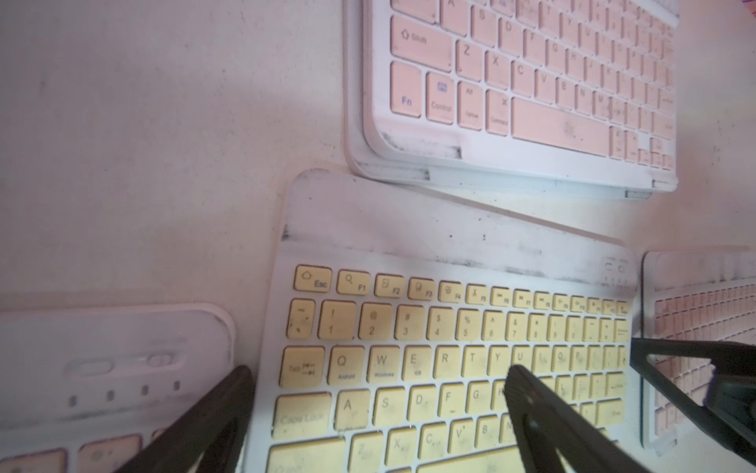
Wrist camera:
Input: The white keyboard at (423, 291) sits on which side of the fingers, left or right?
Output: right
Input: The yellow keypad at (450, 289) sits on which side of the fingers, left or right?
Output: right
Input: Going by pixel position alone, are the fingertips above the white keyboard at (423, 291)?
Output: no
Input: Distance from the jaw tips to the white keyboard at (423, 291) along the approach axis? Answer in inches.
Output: approx. 1.5 in
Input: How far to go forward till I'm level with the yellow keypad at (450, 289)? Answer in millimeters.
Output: approx. 43 mm
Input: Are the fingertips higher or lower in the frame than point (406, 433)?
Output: higher
